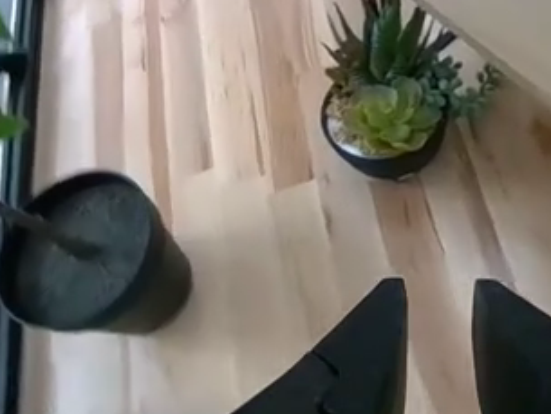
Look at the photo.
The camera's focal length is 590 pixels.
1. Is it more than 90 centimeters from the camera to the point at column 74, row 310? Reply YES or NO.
NO
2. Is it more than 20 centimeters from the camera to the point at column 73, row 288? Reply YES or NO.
YES
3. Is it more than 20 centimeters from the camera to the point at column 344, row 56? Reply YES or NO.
YES
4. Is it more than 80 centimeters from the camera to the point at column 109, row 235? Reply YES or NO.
NO
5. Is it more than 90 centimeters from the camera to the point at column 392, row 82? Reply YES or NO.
NO
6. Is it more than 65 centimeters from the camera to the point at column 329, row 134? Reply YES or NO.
NO
